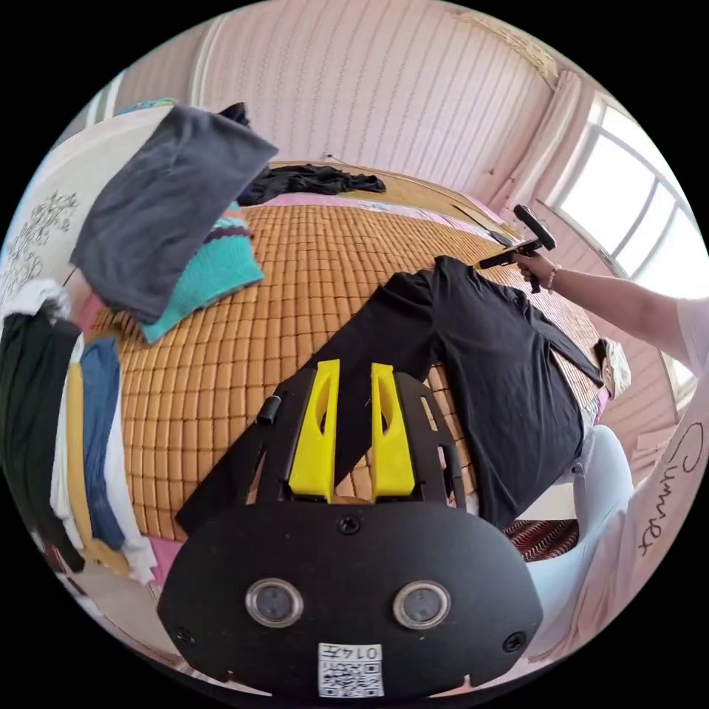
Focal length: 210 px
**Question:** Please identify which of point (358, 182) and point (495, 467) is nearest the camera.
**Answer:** point (495, 467)

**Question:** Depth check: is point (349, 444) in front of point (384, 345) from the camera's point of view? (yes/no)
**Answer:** Yes.

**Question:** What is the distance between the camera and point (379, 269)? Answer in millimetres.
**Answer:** 448

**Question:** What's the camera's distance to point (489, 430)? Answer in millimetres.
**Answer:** 294

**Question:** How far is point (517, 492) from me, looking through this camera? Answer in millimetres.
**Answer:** 249

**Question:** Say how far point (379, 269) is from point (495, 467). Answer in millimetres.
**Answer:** 454

